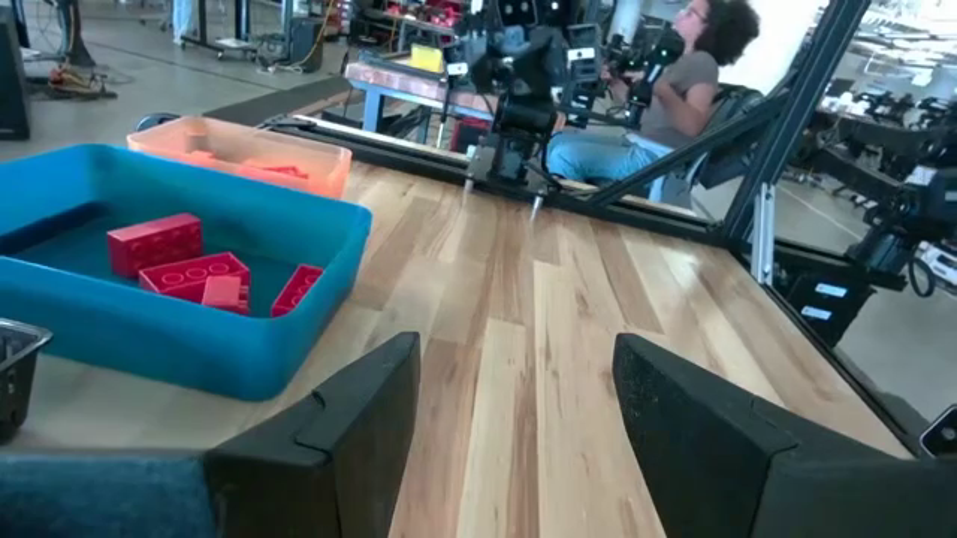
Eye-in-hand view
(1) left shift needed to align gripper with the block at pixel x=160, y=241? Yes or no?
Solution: yes
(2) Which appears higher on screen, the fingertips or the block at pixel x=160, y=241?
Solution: the block at pixel x=160, y=241
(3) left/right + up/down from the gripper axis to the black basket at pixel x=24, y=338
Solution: 22.9 cm left, 5.2 cm down
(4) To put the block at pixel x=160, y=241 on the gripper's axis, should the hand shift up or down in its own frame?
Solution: down
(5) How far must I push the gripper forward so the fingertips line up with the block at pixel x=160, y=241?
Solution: about 26.2 cm
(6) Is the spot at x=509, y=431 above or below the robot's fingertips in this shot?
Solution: below
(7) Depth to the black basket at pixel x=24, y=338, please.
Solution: about 22.9 cm
